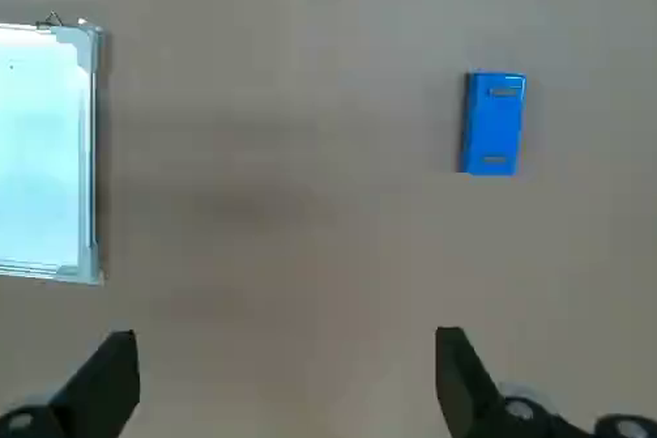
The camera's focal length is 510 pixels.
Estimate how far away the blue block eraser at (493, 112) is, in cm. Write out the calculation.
Real size ≈ 10.7 cm
Edge pixels: (488, 174), (497, 72)
Size in pixels = √((497 - 488)² + (174 - 72)²) = 102 px
Distance from the camera = focal length × real size / size in pixels = 510 × 10.7 / 102 = 53.5 cm
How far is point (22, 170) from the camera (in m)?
0.58
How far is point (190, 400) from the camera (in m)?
0.63
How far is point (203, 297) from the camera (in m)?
0.61
